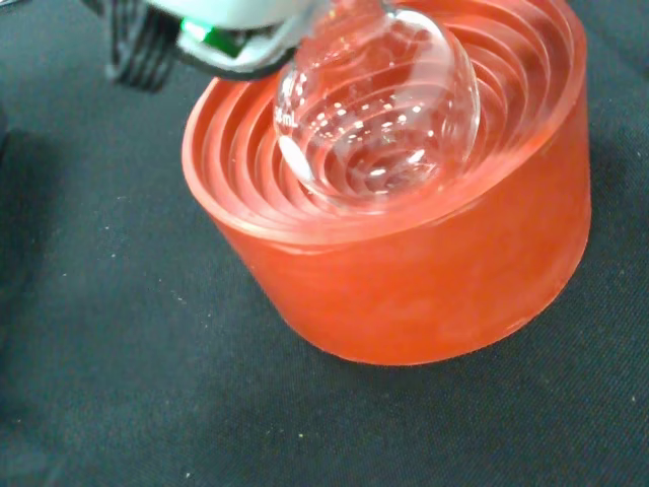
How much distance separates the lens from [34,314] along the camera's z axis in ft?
0.689

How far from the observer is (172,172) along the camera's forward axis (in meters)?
0.236

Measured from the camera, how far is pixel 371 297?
13.0cm

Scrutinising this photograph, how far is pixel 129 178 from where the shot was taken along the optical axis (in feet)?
0.798

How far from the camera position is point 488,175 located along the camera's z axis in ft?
0.377

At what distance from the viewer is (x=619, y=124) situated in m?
0.179

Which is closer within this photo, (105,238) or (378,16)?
(378,16)

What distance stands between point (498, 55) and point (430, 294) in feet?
0.205

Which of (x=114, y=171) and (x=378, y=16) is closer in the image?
(x=378, y=16)

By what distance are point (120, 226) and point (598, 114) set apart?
163mm

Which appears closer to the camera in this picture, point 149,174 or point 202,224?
point 202,224

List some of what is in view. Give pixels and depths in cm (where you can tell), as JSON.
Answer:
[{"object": "red ribbed stand", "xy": [436, 285], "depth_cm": 12.7}, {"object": "round-bottom flask", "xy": [375, 113]}]

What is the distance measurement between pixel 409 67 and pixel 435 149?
0.73 inches

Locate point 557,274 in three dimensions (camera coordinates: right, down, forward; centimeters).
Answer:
(5.3, 0.7, 14.4)

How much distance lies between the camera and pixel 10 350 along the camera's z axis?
202mm

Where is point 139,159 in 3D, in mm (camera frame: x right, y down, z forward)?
(-75, -34, 249)

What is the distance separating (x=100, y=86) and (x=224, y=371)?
18.9cm

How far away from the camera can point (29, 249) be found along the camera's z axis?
0.235m
